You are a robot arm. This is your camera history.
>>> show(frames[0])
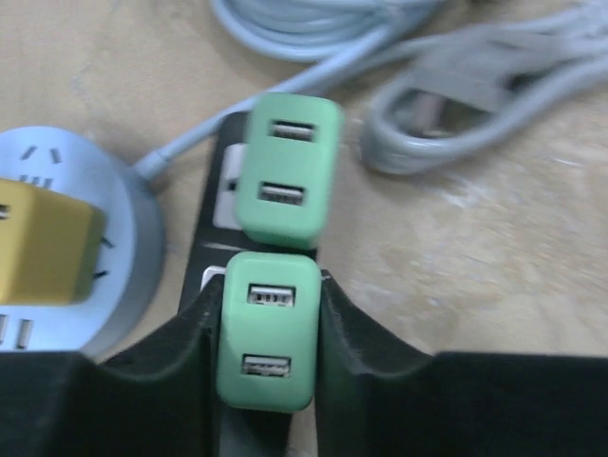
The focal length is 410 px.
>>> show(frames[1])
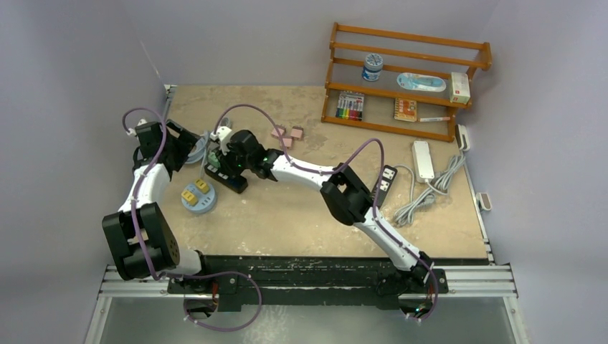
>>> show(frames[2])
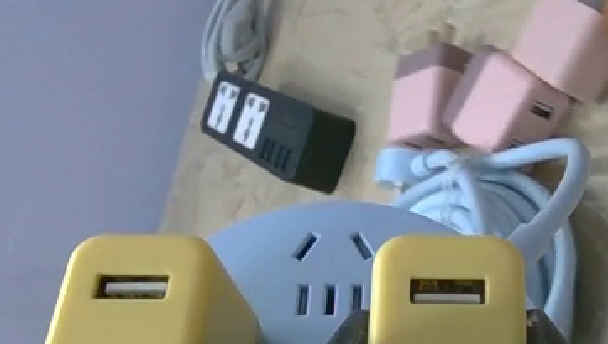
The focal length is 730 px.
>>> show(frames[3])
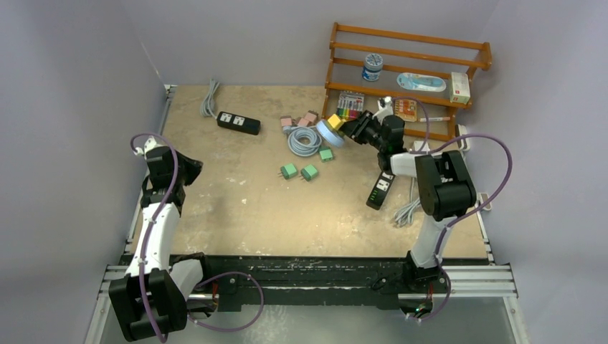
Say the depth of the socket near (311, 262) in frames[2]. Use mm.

179 mm

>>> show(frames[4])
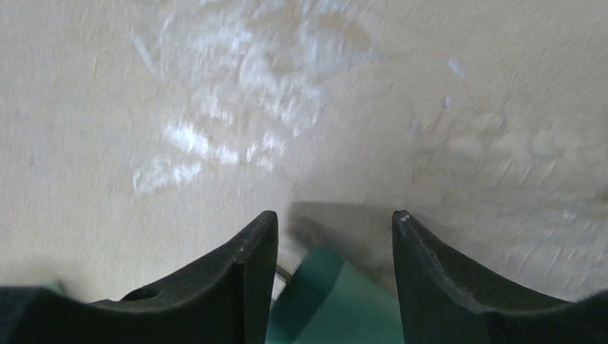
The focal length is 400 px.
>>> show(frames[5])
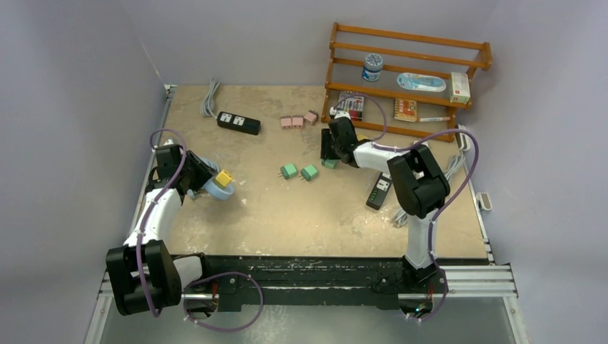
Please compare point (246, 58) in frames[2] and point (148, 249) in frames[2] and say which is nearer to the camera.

point (148, 249) in frames[2]

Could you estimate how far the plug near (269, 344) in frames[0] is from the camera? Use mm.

108 mm

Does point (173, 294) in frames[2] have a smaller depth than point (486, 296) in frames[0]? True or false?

true

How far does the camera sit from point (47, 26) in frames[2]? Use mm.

794 mm

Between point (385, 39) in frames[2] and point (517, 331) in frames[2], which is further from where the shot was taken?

point (385, 39) in frames[2]

